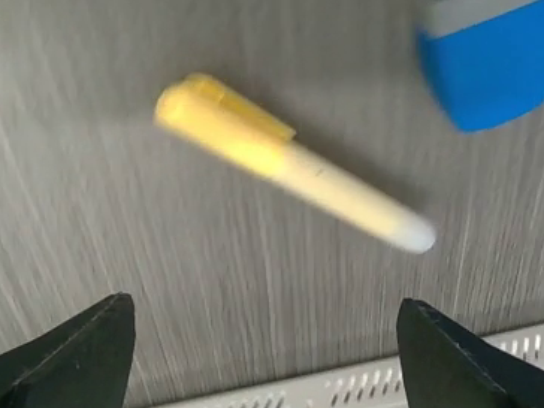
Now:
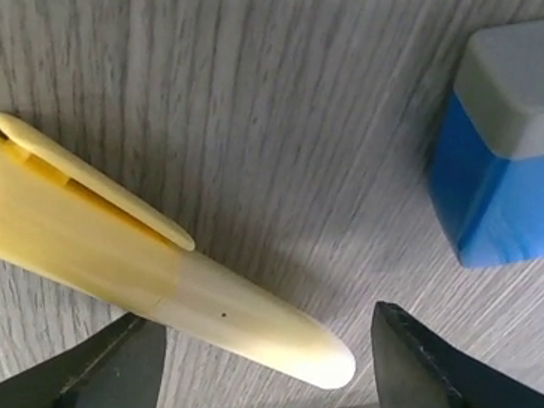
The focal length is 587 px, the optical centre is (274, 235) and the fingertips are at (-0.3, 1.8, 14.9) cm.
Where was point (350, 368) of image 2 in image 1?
[430, 238]
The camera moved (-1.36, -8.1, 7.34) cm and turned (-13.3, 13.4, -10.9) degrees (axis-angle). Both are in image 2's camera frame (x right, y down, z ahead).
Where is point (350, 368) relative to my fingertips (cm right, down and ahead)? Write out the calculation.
Match in image 1: (430, 238)
Lens distortion: small
With the camera's turn undone = (430, 238) rotated by (13.3, -13.4, 10.9) degrees = (301, 118)
Parallax in y = 118 - 368 = -250 px
Pixels from centre = 118 - 235 = -117 px
Depth = (focal length * move down - pixels from centre * move ahead) / parallax = (587 * (-8.1) - (-117) * 7.34) / (-250) = (-4754.7 - (-858.78)) / (-250) = -3895.92 / (-250) = 15.6 cm
Right of the camera = (x - centre x) * depth / focal length = (350 - 274) * 15.6 / 587 = 2.0 cm
Down from the camera = (y - centre y) * depth / focal length = (368 - 235) * 15.6 / 587 = 3.5 cm
From the fingertips = (right, down, depth) - fingertips = (2.0, 3.5, 15.6) - (-0.3, 1.8, 14.9) = (2.3, 1.7, 0.7) cm
Between the fingers? maybe
